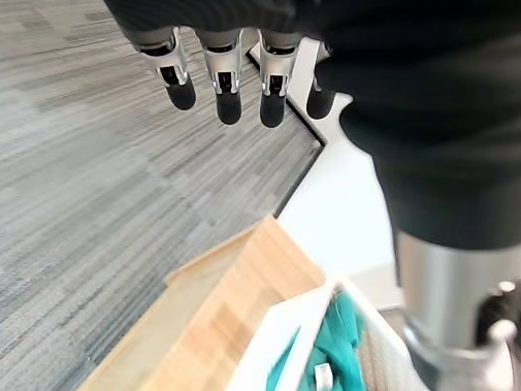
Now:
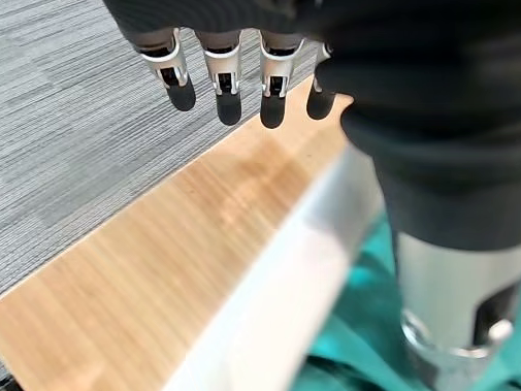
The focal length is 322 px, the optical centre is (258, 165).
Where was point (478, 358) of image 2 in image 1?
on the gripper
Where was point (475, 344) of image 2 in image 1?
on the gripper
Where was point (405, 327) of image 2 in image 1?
on the gripper
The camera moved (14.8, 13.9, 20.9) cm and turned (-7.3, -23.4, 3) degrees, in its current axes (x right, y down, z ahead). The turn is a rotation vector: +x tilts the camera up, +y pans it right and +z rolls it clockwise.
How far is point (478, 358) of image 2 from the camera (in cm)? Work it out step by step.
Match in image 1: it moves with the camera, so can't triangulate
Depth ≈ 7.5 cm
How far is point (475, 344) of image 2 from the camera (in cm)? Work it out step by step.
Match in image 1: it moves with the camera, so can't triangulate
Depth ≈ 7.3 cm
